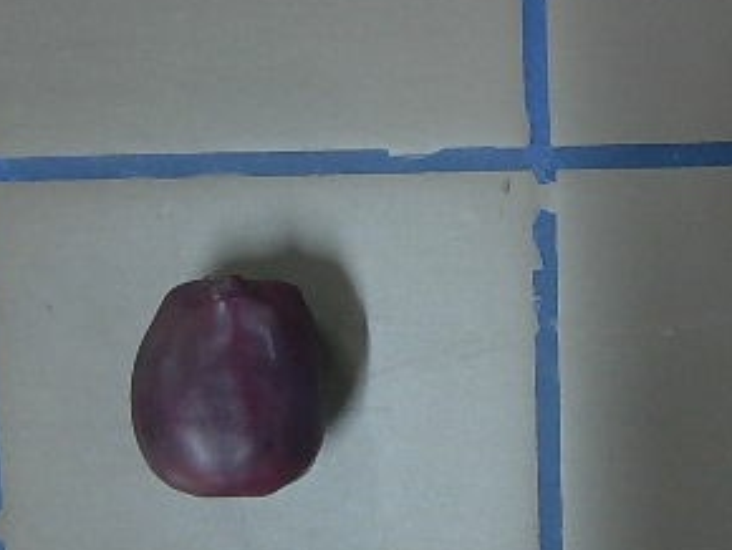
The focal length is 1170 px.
Tell me the distance from the viewpoint to the surface at x=392, y=273. Reply in plain English.
Answer: The camera is 49.1 cm from the surface at x=392, y=273.
Distance of the surface at x=281, y=34 relative to the surface at x=210, y=16? Reply in plain English.
Answer: 2.9 cm or so.
the depth at the surface at x=501, y=334? Reply in plain English.
Answer: Maybe 48.6 cm.
how far between the surface at x=516, y=127 and the surface at x=104, y=508
Reply in plain English.
Answer: 24.0 cm
I'm wondering how far the surface at x=180, y=417 is from the surface at x=392, y=273. Reply in plain English.
Answer: Straight line: 10.5 cm.
